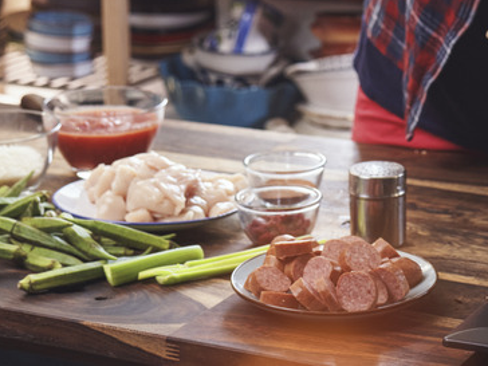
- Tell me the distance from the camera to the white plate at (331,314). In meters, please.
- 1.80 m
